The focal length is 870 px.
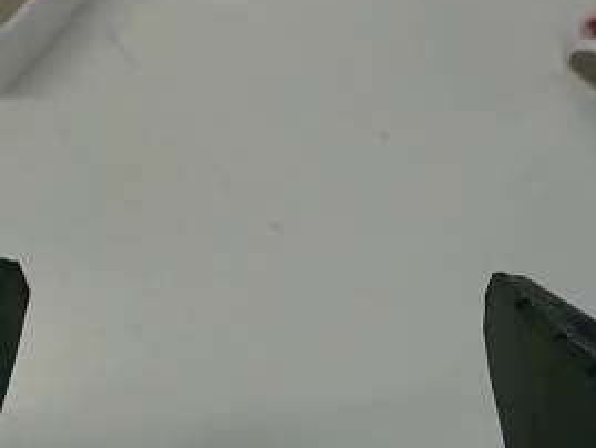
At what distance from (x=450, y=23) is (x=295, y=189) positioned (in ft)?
0.448

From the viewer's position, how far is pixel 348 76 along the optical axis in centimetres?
44.7

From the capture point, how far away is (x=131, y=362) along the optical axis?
1.249 feet

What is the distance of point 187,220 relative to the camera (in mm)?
403

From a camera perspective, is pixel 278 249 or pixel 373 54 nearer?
pixel 278 249

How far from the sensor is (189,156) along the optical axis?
1.345ft

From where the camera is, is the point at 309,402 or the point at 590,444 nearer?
the point at 590,444

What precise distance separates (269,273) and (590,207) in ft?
0.621

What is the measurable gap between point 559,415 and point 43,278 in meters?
0.301

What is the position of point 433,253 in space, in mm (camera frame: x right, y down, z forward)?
(68, 15, 441)

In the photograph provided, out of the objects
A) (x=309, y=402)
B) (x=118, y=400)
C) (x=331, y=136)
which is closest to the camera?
(x=118, y=400)

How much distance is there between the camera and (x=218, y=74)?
1.391ft

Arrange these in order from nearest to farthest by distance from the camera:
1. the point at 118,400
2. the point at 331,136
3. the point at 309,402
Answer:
the point at 118,400 → the point at 309,402 → the point at 331,136

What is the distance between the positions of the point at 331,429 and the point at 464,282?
0.334 ft

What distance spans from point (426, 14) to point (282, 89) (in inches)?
3.88

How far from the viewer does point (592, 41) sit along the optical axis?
479 mm

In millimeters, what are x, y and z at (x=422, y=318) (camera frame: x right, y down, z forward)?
(61, 46, 431)

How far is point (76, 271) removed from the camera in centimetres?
38.1

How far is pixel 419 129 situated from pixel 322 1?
0.277 feet

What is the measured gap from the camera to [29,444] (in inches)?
14.18

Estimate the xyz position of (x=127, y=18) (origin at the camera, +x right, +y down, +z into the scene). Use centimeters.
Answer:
(-8.2, -9.9, 41.4)

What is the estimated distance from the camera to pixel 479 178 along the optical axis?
459mm

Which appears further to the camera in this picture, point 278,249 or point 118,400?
point 278,249
